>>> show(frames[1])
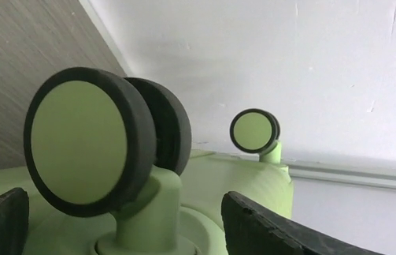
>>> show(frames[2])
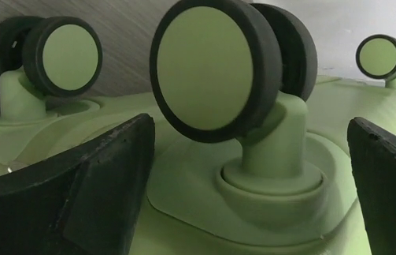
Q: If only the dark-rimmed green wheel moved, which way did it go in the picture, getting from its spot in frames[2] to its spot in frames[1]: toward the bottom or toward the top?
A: Toward the bottom
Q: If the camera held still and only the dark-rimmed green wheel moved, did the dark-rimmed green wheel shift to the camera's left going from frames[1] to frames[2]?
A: No
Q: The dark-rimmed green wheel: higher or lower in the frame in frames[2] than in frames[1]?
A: Higher
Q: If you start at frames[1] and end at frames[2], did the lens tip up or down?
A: Down
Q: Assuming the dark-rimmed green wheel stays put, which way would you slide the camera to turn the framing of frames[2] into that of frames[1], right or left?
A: Right
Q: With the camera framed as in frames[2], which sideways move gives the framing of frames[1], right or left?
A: Right
